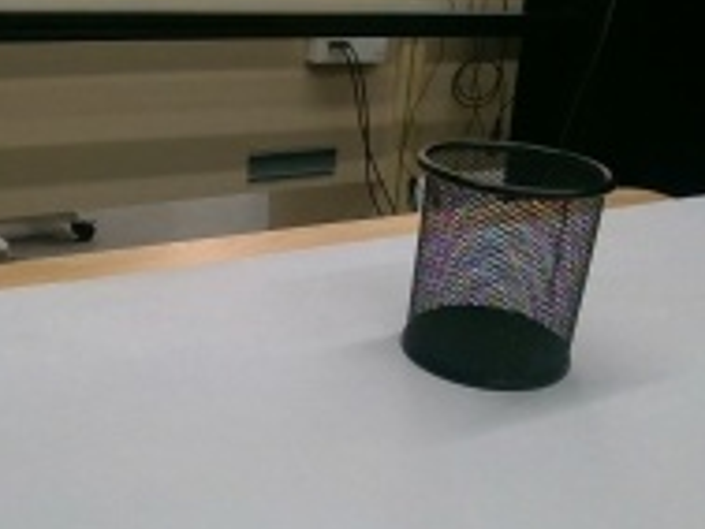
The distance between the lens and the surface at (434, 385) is 0.4 metres.
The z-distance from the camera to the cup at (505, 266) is 0.4 metres.
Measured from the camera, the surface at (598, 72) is 1.5 metres away.
